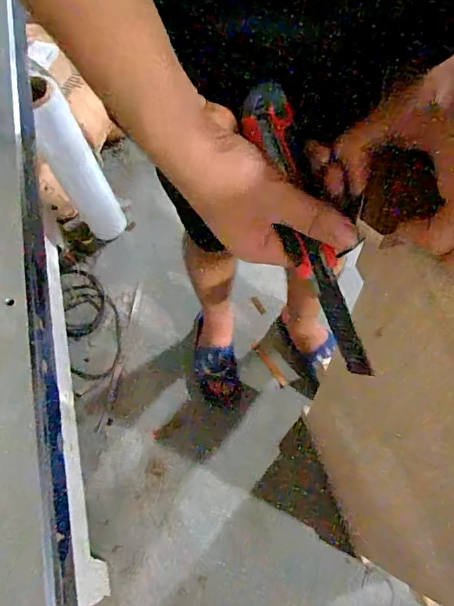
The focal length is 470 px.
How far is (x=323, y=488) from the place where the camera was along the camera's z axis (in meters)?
1.079

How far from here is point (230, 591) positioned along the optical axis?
104.7cm

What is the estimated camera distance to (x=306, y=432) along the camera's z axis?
1155 millimetres

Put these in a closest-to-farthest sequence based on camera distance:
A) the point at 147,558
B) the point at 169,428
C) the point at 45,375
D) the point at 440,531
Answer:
the point at 45,375 < the point at 440,531 < the point at 147,558 < the point at 169,428

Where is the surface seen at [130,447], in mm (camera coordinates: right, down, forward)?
(-234, 352, 1141)

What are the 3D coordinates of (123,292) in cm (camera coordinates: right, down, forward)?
(-29.8, -3.1, 135.7)

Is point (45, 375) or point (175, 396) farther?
point (175, 396)

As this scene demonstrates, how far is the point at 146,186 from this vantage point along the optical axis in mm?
1449

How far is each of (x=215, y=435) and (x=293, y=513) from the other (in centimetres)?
26.0

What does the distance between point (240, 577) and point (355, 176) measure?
3.385 ft

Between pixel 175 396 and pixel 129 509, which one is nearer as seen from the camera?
pixel 129 509

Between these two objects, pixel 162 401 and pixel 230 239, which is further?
pixel 162 401

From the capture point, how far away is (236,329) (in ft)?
4.101

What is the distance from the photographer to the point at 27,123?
0.551m

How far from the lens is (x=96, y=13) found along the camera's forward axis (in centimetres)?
29.0

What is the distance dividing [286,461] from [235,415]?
0.169 m

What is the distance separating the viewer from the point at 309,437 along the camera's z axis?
3.754 ft

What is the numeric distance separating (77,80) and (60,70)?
0.053 meters

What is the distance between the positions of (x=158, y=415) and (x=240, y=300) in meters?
0.366

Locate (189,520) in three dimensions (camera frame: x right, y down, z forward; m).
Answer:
(-0.087, 0.509, 1.101)

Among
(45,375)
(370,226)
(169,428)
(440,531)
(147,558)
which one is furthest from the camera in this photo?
(169,428)

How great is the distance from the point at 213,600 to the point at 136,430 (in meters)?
0.410

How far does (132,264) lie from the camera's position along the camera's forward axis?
1.392m
